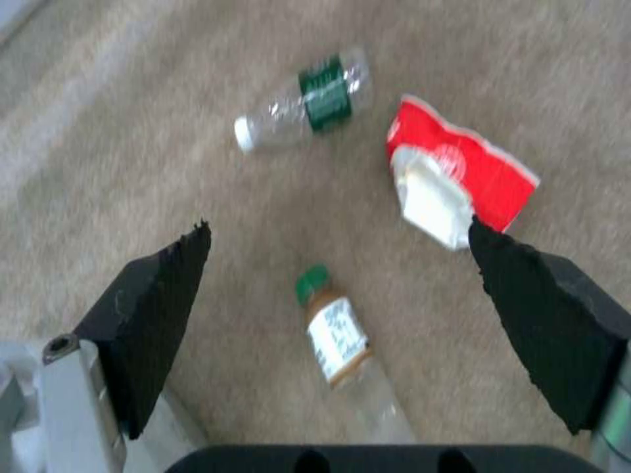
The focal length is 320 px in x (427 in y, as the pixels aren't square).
How far from the surface at 510,378 is the surface at 262,30? Give it in cm.
=> 47.9 centimeters
How far from the surface at 168,209 is the surface at 364,74? Give it in cm.
=> 30.4 centimeters
How far from the surface at 603,249 is the surface at 75,81? Give it in cm.
=> 79.4 centimeters
Nearer to camera: the surface at 558,83, or the surface at 510,378?
=> the surface at 510,378
If I'm looking through this camera, how far away is the surface at 168,209? Give it in cm.
=> 46.1 centimeters
How much distance separates the camera from the surface at 603,249? Give it in cm.
=> 33.1 centimeters
Next: depth of the surface at 75,81 minus depth of the surface at 364,74. Give it in cm.
=> 18.7 centimeters
I want to know how far the surface at 262,30 is from the camera. Give it in cm.
=> 49.8 centimeters
